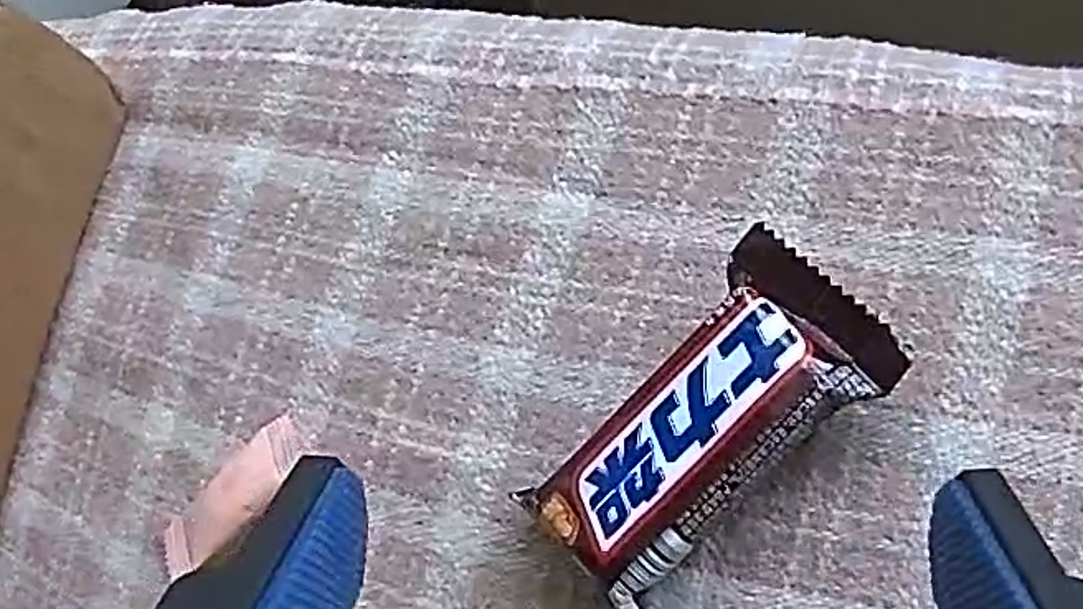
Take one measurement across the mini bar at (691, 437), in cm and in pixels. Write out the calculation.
Physical size ~ 7.1 cm
Edges: (573, 556), (841, 288)
Apparent size = sqrt((841 - 573)**2 + (556 - 288)**2) = 379 px
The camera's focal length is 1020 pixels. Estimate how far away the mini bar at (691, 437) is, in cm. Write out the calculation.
Distance from the camera = focal length * physical size / apparent size = 1020 * 7.1 / 379 = 19.1 cm
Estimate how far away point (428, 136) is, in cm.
25.4
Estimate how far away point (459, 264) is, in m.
0.237
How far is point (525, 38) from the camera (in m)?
0.261
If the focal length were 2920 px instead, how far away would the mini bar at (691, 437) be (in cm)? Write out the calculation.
Distance from the camera = focal length * physical size / apparent size = 2920 * 7.1 / 379 = 54.7 cm
